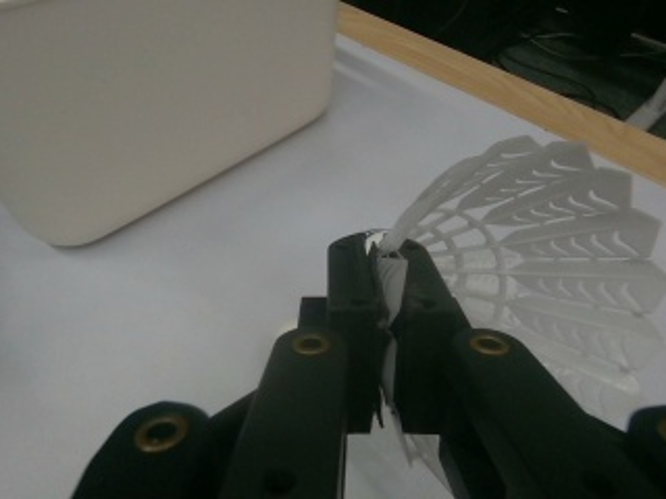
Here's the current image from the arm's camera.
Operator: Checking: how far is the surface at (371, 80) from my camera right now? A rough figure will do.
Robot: 42 centimeters
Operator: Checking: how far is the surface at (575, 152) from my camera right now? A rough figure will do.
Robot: 12 centimeters
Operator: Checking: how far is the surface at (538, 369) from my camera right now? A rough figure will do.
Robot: 6 centimeters
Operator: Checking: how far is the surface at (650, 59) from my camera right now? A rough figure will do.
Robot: 165 centimeters
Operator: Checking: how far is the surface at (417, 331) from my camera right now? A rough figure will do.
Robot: 8 centimeters
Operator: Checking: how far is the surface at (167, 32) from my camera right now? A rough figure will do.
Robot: 22 centimeters
